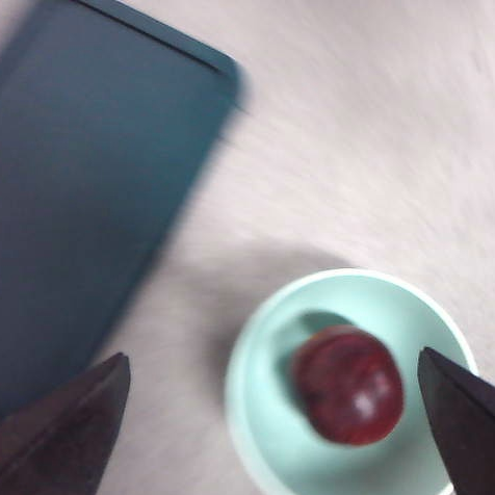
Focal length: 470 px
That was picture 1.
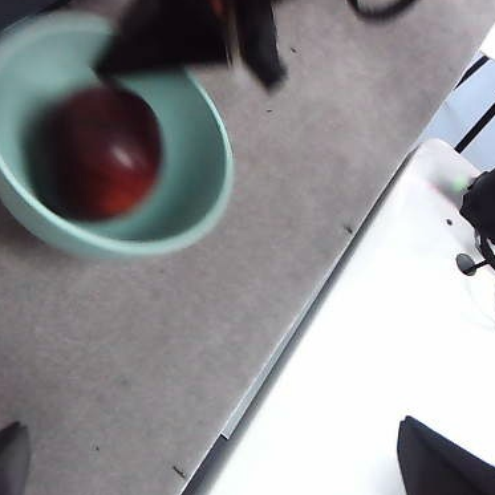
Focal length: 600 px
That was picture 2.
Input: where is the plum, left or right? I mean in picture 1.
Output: right
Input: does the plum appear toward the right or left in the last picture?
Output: left
